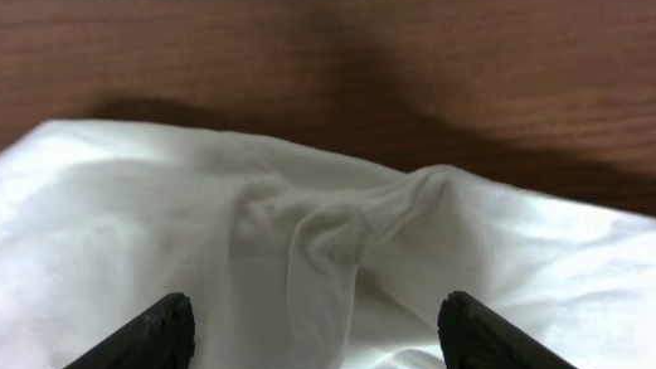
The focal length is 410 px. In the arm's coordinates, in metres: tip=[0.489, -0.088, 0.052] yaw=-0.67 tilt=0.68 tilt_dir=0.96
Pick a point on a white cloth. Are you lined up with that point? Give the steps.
White cloth: at (316, 244)
Where the gripper would land if it went straight down: (320, 298)
Error right in the picture ≈ -0.001 m
Error up in the picture ≈ 0.017 m
Picture right, in the arm's axes = (cos(yaw), sin(yaw)) = (cos(-0.67), sin(-0.67)) = (0.784, -0.621)
Picture up, in the arm's axes = (-sin(yaw), cos(yaw)) = (0.621, 0.784)
Move = error right × picture right + error up × picture up = -0.001 × (0.784, -0.621) + 0.017 × (0.621, 0.784) = (0.010, 0.014) m
New position = tip + move = (0.489, -0.088) + (0.010, 0.014) = (0.499, -0.074) m
Length of the move = √(0.010² + 0.014²) = 0.017 m
Lined up (within 0.02 m)? 0.017 < 0.02, so yes
